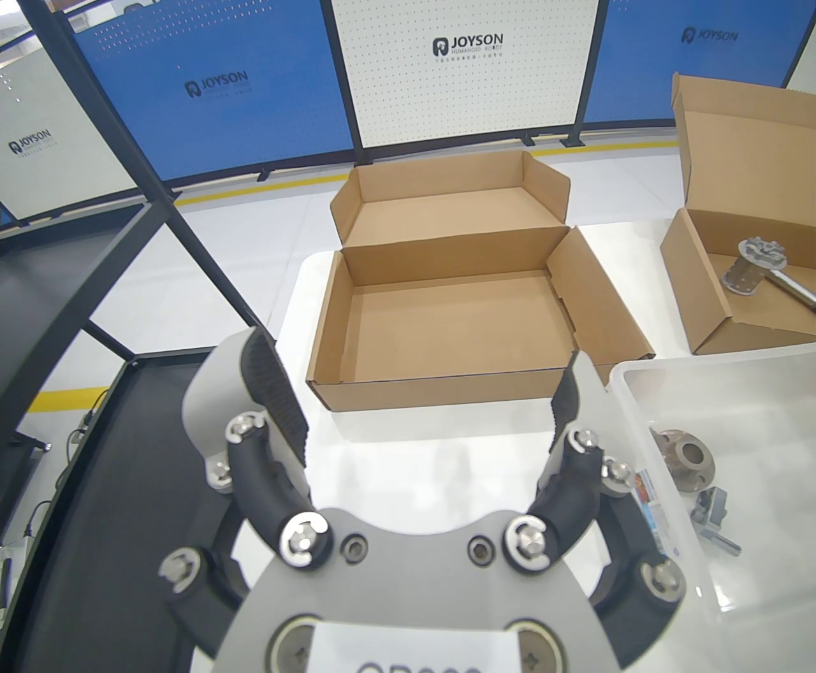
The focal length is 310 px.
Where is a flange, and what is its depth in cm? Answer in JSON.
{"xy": [684, 457], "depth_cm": 25.6}
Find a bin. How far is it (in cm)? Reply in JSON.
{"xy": [637, 375], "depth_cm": 24.5}
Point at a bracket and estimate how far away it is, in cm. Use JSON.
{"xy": [714, 510], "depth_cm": 23.1}
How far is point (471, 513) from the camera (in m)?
0.27
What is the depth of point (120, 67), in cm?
139.0
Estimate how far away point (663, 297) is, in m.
0.39
